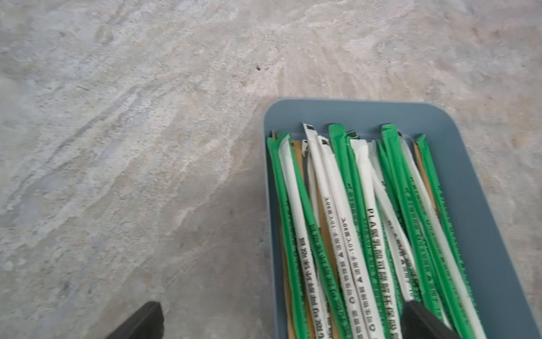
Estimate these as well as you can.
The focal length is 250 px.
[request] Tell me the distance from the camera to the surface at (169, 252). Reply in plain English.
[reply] It's 198 millimeters away.
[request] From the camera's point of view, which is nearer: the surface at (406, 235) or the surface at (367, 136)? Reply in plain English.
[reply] Should be the surface at (406, 235).
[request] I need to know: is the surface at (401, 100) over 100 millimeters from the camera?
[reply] yes
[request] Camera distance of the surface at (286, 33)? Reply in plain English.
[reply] I'd estimate 307 millimeters.
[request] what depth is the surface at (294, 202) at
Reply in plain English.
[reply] Looks like 202 millimeters.
